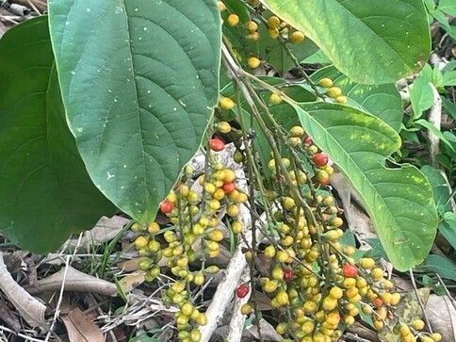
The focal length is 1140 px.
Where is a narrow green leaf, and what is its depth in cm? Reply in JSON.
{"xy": [374, 179], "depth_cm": 94.9}
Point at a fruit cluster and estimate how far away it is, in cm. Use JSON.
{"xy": [318, 287], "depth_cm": 96.7}
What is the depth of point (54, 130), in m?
1.002
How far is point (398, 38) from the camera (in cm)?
88.4
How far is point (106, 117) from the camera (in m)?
0.821
